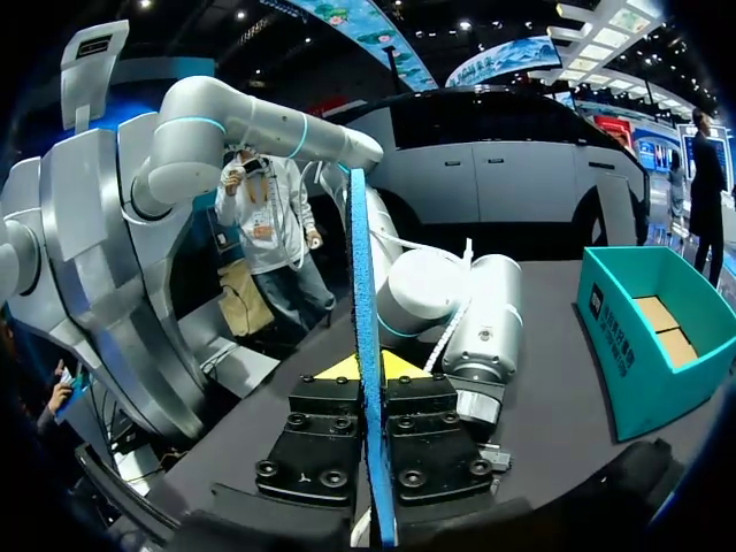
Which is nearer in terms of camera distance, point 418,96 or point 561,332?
point 561,332

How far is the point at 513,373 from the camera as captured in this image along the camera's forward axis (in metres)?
0.228

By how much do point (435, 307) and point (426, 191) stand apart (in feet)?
7.305

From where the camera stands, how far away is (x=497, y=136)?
1852mm

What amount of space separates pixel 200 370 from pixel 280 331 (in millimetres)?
856

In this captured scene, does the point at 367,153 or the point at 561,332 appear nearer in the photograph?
the point at 561,332

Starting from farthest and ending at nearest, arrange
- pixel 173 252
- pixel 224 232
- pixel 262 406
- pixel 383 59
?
pixel 383 59 → pixel 224 232 → pixel 173 252 → pixel 262 406

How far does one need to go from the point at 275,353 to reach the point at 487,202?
86.64 inches

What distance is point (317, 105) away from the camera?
4.682m

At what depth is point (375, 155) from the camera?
1.757 ft

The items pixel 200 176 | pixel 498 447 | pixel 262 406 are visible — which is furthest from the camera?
pixel 262 406

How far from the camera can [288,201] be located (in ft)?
4.070

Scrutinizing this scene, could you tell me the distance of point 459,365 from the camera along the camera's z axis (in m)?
0.249

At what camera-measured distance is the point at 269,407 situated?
13.58 inches

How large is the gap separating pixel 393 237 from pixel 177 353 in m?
0.679

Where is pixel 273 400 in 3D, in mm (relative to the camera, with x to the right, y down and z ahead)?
(-179, 243, 361)

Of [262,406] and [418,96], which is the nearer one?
[262,406]

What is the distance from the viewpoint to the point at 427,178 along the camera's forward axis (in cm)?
227.1

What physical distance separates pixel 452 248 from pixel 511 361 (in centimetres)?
233.0

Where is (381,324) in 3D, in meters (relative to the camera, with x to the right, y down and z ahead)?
(0.012, 0.088, 0.355)

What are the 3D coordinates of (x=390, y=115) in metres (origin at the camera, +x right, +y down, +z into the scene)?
(0.175, -1.542, 2.176)

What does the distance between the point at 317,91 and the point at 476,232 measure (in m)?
4.941

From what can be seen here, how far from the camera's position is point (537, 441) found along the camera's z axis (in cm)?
19.8
